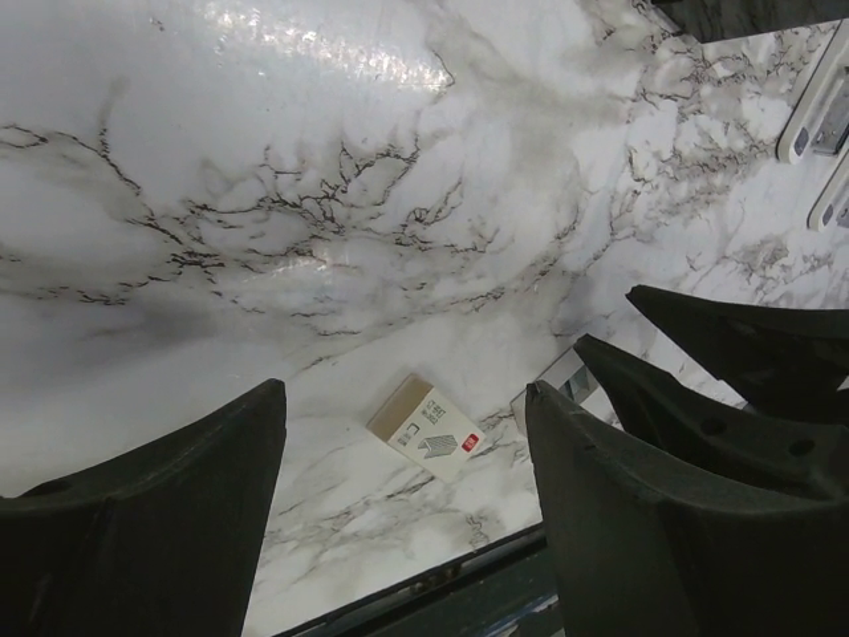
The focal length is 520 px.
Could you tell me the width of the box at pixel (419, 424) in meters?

Approx. 0.029 m

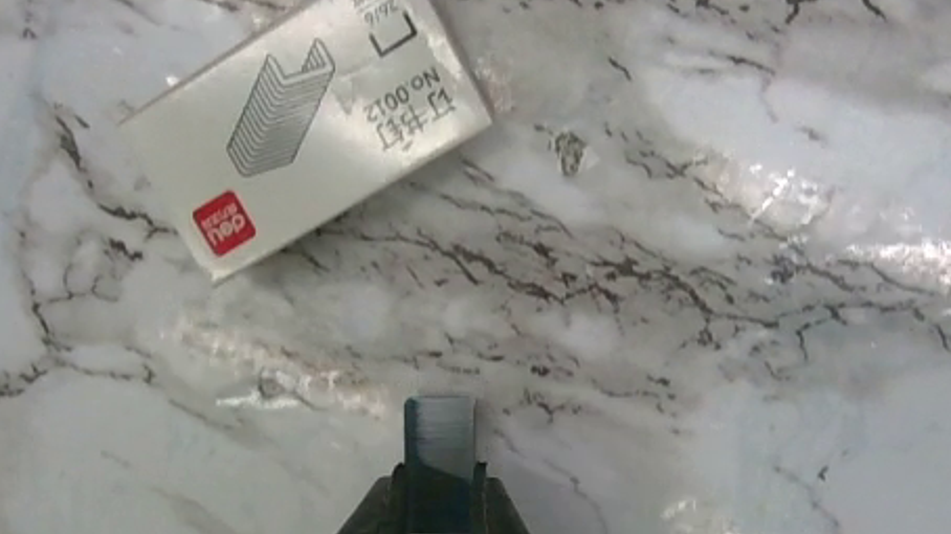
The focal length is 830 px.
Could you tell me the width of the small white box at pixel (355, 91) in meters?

Approx. 0.029 m

